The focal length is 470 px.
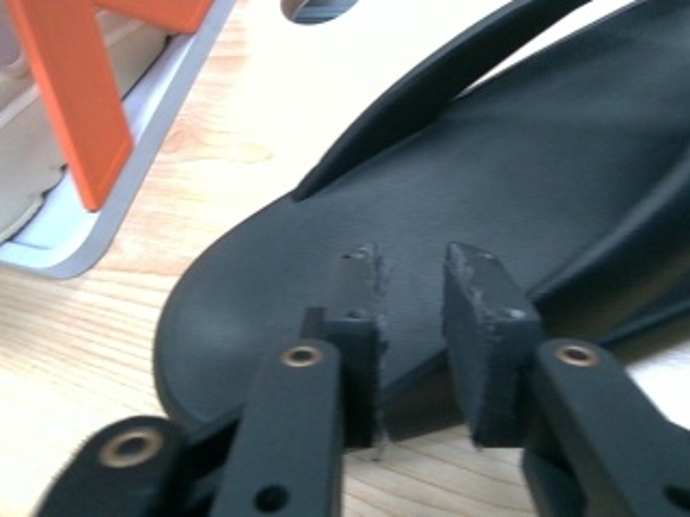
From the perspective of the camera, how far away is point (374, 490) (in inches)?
5.78

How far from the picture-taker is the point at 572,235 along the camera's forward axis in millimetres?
132

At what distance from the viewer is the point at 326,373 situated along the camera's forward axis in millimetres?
67

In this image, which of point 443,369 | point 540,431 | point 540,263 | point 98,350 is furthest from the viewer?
point 98,350

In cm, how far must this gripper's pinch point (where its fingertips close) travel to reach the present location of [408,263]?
4.9

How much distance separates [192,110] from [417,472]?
0.660ft

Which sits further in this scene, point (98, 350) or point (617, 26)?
point (98, 350)

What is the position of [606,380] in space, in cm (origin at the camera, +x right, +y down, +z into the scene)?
(3.7, 1.7, 6.4)

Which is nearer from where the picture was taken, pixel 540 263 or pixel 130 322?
pixel 540 263

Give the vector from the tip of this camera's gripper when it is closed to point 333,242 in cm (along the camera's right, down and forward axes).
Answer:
(-2.0, -1.2, 6.1)

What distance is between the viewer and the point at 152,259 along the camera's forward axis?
213 millimetres

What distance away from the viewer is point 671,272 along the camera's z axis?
110 mm

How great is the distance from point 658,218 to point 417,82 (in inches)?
3.72

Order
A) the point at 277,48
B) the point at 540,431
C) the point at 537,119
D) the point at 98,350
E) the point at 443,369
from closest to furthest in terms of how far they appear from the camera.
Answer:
the point at 540,431 < the point at 443,369 < the point at 537,119 < the point at 98,350 < the point at 277,48

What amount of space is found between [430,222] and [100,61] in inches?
6.15

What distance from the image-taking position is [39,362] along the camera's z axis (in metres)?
0.209

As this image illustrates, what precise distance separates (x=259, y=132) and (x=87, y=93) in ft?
0.235

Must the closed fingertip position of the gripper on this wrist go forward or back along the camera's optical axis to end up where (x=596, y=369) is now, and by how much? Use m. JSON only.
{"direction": "back", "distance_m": 0.046}

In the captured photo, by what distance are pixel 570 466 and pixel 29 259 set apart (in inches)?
9.20

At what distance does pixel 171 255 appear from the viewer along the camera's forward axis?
0.210 m

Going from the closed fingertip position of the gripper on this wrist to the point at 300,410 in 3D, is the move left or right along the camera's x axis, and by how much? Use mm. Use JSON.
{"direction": "left", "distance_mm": 22}

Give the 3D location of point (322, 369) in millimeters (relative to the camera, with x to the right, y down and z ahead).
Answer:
(-3, 16, 69)

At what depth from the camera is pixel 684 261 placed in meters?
0.109

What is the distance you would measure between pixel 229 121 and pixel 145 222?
63 millimetres

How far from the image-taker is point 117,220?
224 mm

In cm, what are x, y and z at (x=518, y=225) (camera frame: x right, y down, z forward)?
(5.5, -1.1, 14.5)
